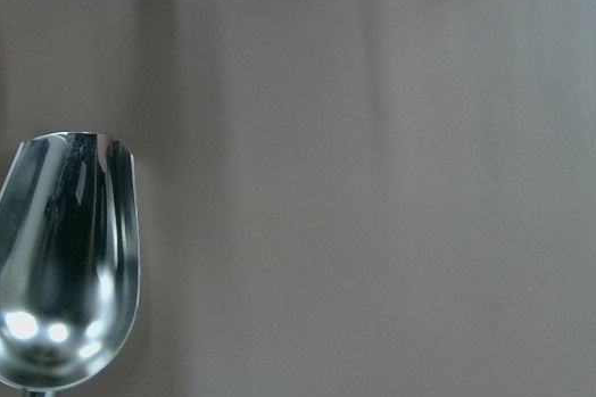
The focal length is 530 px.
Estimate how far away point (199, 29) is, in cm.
34.2
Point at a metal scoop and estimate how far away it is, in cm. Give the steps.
Pixel: (50, 292)
Edges: (20, 388), (105, 136)
Size in pixels = sqrt((105 - 20)^2 + (388 - 136)^2) = 266 px
Real size ≈ 14.9 cm
Distance = focal length * real size / size in pixels = 530 * 14.9 / 266 = 29.7 cm
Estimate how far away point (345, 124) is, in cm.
33.7
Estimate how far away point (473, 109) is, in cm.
33.9
